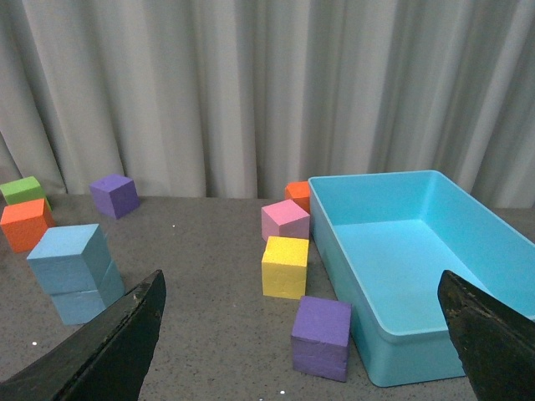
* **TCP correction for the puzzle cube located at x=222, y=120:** Not found.
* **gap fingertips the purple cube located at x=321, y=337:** 27 cm.
